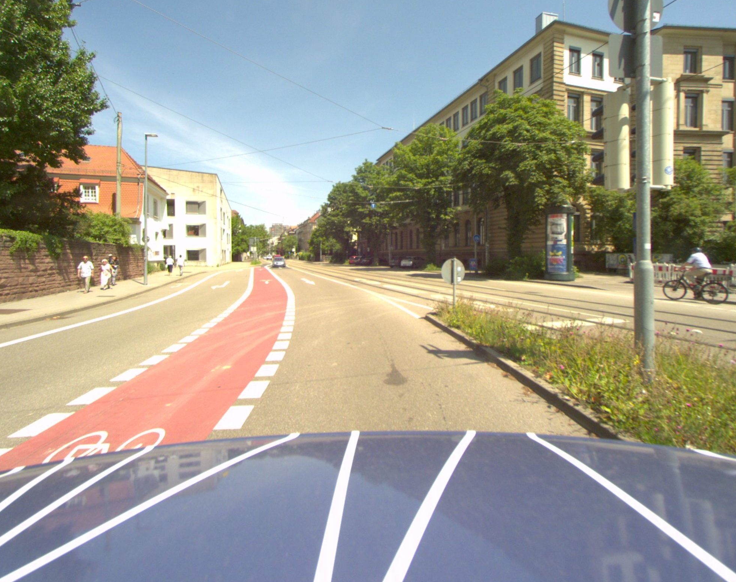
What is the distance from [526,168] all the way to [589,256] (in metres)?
13.7

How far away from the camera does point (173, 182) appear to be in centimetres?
4631

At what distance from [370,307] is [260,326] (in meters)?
3.92

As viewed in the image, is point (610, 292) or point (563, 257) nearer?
point (610, 292)

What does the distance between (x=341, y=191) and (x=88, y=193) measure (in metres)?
41.6

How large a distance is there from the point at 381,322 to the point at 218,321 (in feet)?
14.6

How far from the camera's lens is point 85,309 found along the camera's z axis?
11692 mm

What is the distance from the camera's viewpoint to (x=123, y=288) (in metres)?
17.8

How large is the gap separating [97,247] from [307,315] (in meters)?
15.4

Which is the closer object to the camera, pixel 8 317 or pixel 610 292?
pixel 8 317

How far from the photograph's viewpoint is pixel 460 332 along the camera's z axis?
664cm

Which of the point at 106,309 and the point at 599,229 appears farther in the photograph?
the point at 599,229

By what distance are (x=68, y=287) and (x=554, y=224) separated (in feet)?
83.8

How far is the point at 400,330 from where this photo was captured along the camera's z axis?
775cm

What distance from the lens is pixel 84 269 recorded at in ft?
48.0

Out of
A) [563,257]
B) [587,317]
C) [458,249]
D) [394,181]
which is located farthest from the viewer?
[458,249]

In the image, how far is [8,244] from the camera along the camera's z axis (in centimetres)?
1142

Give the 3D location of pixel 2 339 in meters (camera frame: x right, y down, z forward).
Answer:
(-8.40, 1.11, 7.71)

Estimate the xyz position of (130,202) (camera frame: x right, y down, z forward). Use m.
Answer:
(-18.90, -7.02, 26.07)

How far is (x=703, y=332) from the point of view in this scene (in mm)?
7569

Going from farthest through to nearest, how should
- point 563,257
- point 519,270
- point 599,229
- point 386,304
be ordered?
point 599,229
point 519,270
point 563,257
point 386,304

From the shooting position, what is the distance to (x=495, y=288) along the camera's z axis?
16877 millimetres

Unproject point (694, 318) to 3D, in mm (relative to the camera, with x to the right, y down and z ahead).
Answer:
(8452, 662, 9271)
